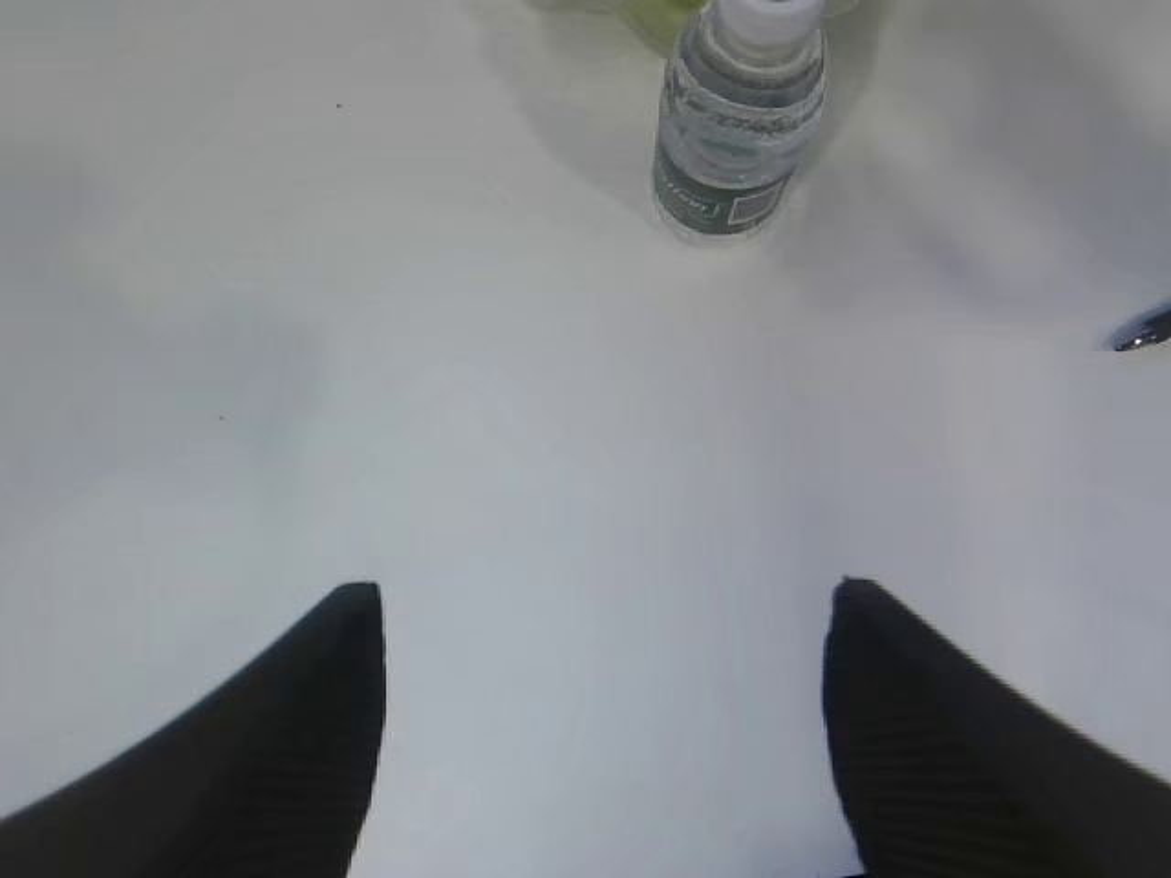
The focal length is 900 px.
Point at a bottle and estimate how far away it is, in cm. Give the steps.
Location: (741, 101)
Edge pixels: (661, 109), (814, 126)
Size in the image = √((814 − 661)² + (126 − 109)²) = 154 px
True size ≈ 5.5 cm
Depth = focal length × true size / size in the image = 900 × 5.5 / 154 = 32.1 cm
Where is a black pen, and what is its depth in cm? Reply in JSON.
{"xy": [1137, 337], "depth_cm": 41.1}
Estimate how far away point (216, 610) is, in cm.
41.5
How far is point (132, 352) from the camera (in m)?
0.435
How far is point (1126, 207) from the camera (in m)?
0.425
